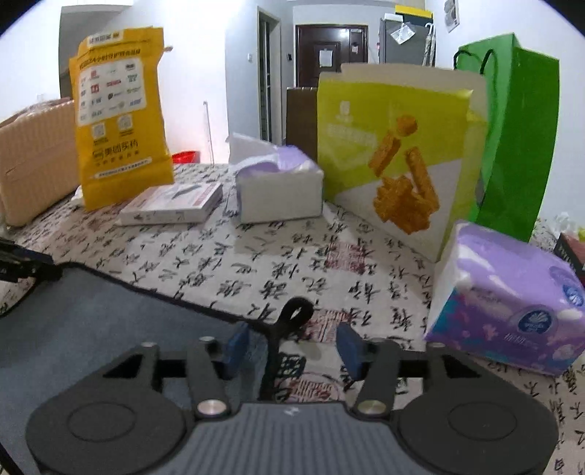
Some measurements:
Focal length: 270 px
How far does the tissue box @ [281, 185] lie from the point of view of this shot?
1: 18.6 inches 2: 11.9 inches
2: 11.9 inches

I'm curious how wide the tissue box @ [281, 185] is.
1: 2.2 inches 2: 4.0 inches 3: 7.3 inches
2: 4.0 inches

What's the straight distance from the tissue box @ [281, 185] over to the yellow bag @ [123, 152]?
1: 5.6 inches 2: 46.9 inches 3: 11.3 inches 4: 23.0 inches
3: 11.3 inches

